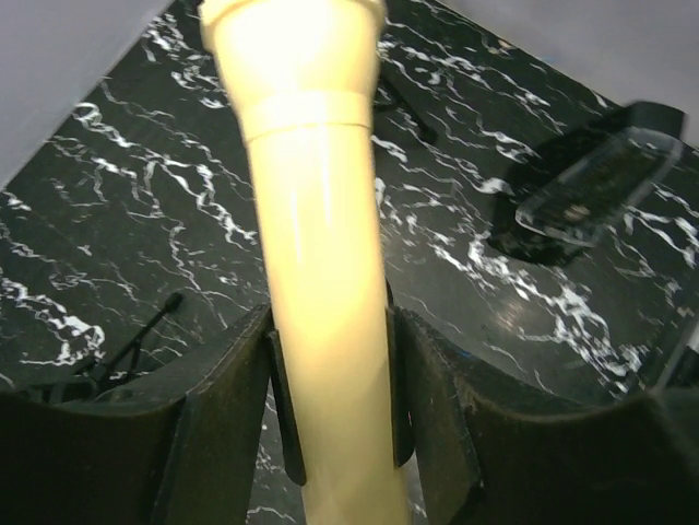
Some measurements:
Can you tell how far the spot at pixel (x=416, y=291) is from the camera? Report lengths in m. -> 0.470 m
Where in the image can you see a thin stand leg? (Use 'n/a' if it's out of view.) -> (x=154, y=322)
